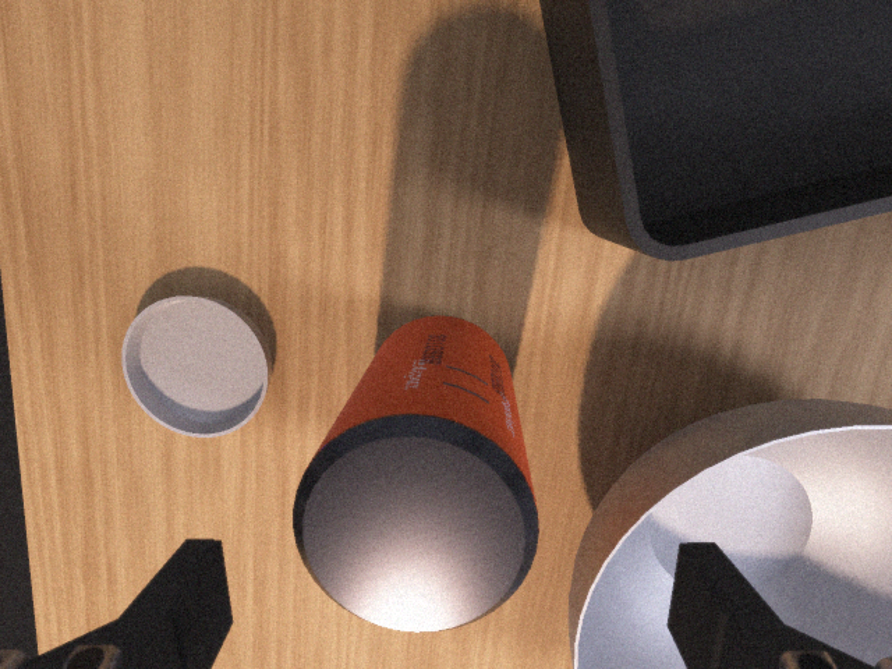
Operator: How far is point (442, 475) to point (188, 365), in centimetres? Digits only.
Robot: 17.6
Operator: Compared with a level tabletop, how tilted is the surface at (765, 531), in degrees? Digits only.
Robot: 0
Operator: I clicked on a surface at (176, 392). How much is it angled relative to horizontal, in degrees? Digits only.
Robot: 0
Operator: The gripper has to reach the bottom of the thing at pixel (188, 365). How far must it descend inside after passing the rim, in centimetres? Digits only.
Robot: 0.9
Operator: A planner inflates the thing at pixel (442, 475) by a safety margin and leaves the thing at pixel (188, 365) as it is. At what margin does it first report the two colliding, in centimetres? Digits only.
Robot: 4.7
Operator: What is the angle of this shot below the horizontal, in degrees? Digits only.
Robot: 75
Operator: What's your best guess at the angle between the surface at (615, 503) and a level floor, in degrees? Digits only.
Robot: 81
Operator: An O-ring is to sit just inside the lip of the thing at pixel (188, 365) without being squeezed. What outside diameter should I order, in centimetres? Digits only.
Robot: 6.5
